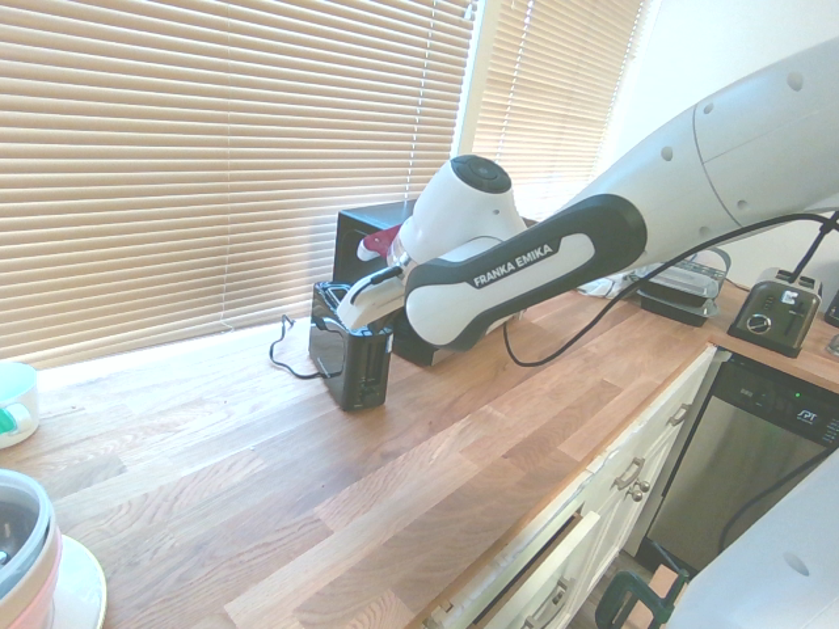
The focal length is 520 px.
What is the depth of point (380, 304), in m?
0.677
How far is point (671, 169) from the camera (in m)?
0.381
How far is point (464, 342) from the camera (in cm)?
51.6
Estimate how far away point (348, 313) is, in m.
0.663
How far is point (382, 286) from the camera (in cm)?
64.8
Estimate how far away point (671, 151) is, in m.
0.383
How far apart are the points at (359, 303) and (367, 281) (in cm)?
3.4
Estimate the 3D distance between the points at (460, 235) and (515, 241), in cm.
13.8
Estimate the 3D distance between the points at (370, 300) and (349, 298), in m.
0.032
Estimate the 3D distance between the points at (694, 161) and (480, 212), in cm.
22.3
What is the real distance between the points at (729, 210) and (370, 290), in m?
0.389
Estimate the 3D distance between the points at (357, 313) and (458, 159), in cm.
22.2
